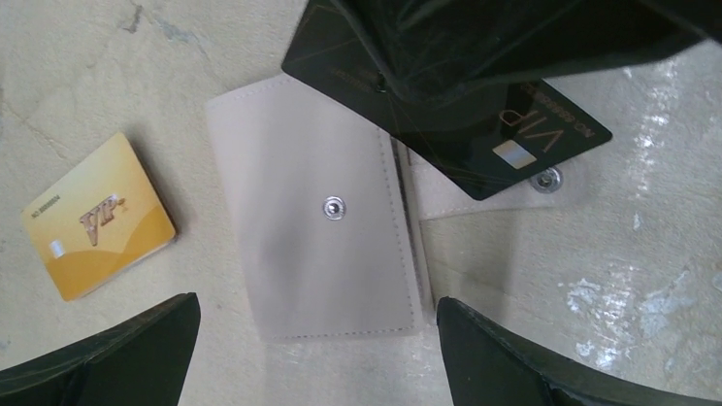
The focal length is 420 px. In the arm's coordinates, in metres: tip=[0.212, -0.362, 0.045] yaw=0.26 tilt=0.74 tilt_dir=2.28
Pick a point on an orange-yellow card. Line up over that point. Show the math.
Orange-yellow card: pixel (97, 222)
Spot straight below the gripper: (340, 286)
Error right in the image ≈ -0.126 m
Error up in the image ≈ 0.019 m
Image right, in the arm's axes = (cos(yaw), sin(yaw)) = (cos(0.26), sin(0.26)) = (0.966, 0.257)
Image up, in the arm's axes = (-sin(yaw), cos(yaw)) = (-0.257, 0.966)
Move = error right · image right + error up · image up = -0.126 · (0.966, 0.257) + 0.019 · (-0.257, 0.966) = (-0.127, -0.014) m
Target = tip + move = (0.212, -0.362) + (-0.127, -0.014) = (0.085, -0.376) m
Length of the move = √((-0.127)² + (-0.014)²) = 0.128 m
Lined up before moving (within 0.02 m)? 0.128 ≥ 0.02, so no
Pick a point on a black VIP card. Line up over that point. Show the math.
Black VIP card: pixel (513, 128)
Spot straight below the gripper: (340, 286)
Error right in the image ≈ 0.061 m
Error up in the image ≈ 0.060 m
Image right, in the arm's axes = (cos(yaw), sin(yaw)) = (cos(0.26), sin(0.26)) = (0.966, 0.257)
Image up, in the arm's axes = (-sin(yaw), cos(yaw)) = (-0.257, 0.966)
Move = error right · image right + error up · image up = 0.061 · (0.966, 0.257) + 0.060 · (-0.257, 0.966) = (0.044, 0.074) m
Target = tip + move = (0.212, -0.362) + (0.044, 0.074) = (0.256, -0.288) m
Length of the move = √(0.044² + 0.074²) = 0.086 m
Lined up before moving (within 0.02 m)? 0.086 ≥ 0.02, so no
